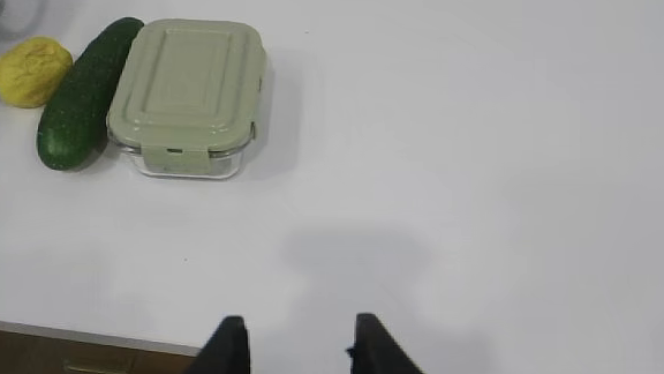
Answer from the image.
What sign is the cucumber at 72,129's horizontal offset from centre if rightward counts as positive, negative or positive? negative
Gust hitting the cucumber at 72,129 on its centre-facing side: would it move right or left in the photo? left
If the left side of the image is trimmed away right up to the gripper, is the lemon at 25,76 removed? yes
